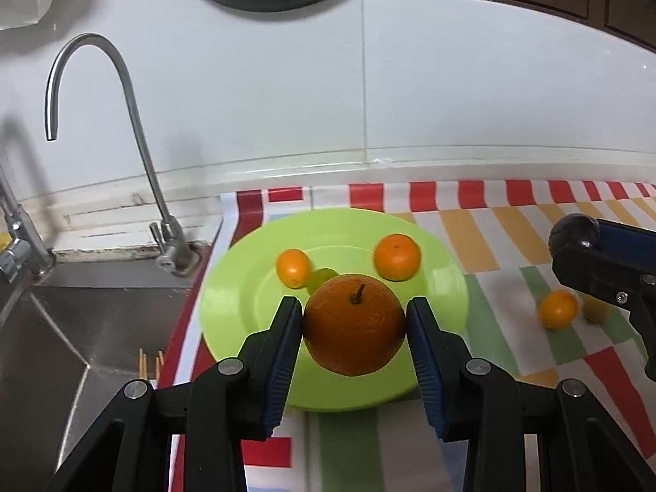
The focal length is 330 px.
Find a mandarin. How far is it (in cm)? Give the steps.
Location: (398, 257)
Edges: (397, 233), (397, 282)
Apparent span = 282 − 233 = 49 px
True span ≈ 4.1 cm
Depth = focal length × true span / apparent span = 330 × 4.1 / 49 = 27.6 cm
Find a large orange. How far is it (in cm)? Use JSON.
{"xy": [353, 322], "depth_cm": 11.1}
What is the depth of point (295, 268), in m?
0.265
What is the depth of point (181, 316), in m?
0.257
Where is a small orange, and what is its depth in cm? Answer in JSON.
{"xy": [294, 268], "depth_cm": 26.6}
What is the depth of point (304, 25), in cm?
29.3
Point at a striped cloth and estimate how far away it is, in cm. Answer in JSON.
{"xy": [491, 228], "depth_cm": 35.0}
